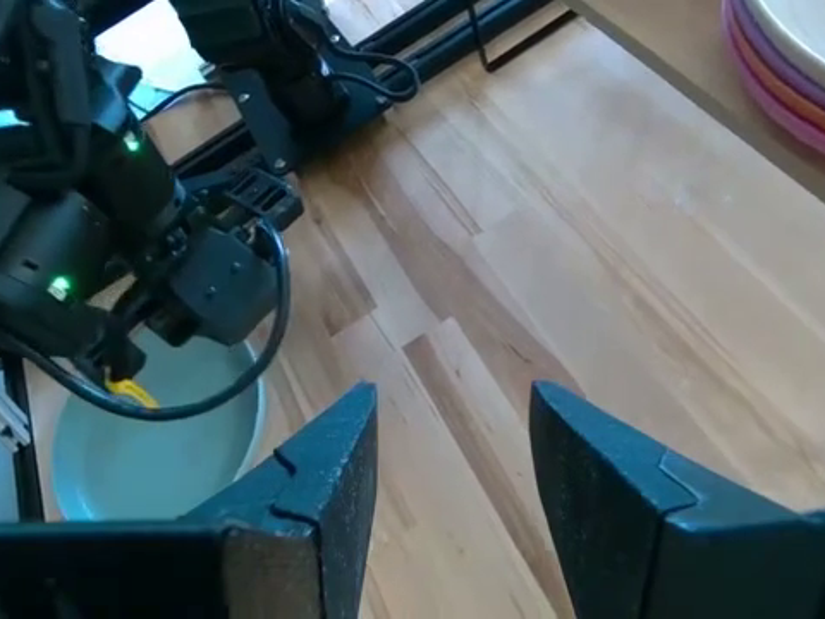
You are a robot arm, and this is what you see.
Relative to the claw's center line in the wrist camera, how far up or down is the mint plate at x=162, y=451? Reply in plain English. -> The end-effector-frame vertical offset from the gripper line to the mint plate at x=162, y=451 comes out to 20.0 cm down.
Which side of the fingers is the mint plate at x=162, y=451 on, and how far over? Reply in plain English. -> The arm's lateral step to align the jaws with the mint plate at x=162, y=451 is 20.1 cm to the left.
How far does the arm still need to advance before the fingertips are even with the mint plate at x=162, y=451? Reply in plain English. -> For the fingertips to be even with the mint plate at x=162, y=451, the arm must advance 27.3 cm.
